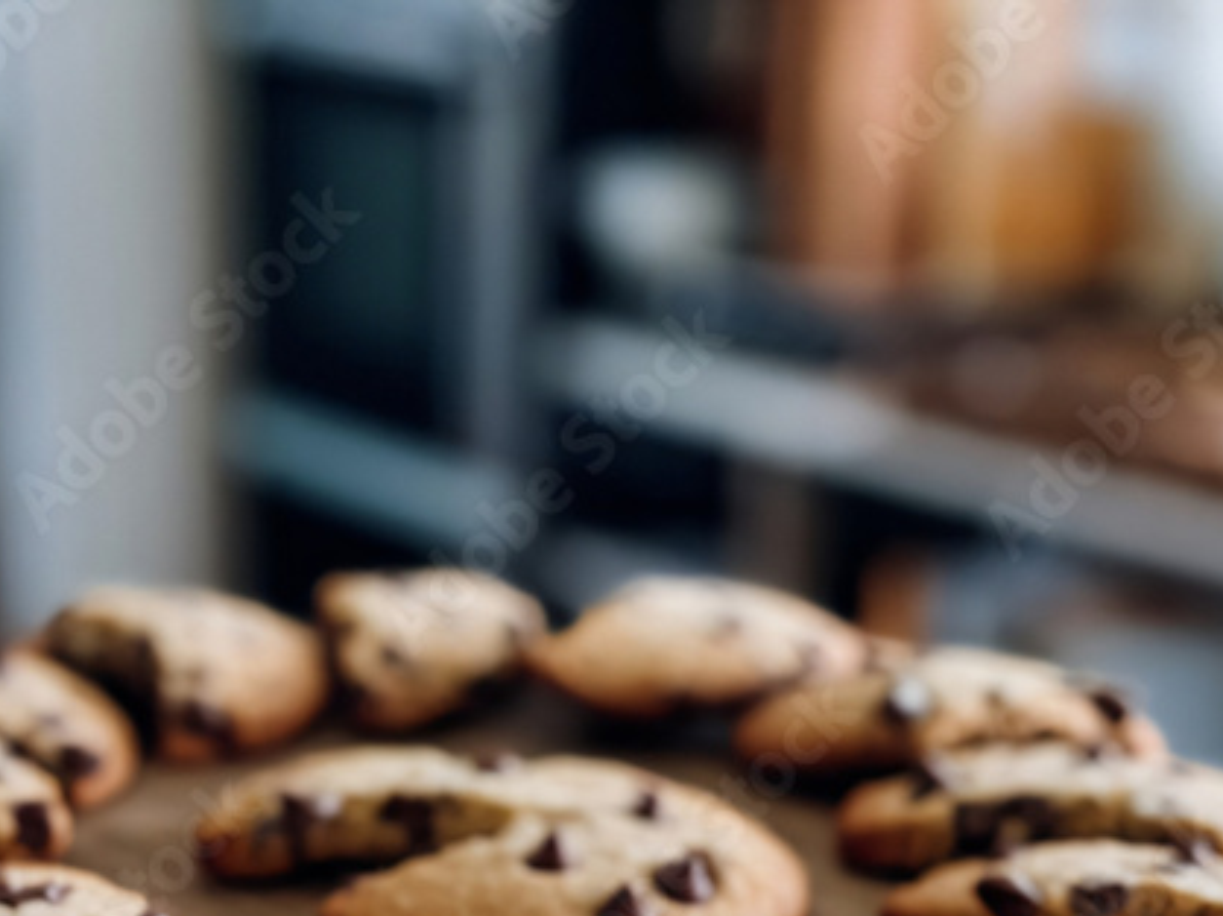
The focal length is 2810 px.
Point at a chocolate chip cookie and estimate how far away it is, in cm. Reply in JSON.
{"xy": [513, 864], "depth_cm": 38.5}
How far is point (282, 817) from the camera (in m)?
0.405
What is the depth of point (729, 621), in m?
0.463
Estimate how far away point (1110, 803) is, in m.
0.403
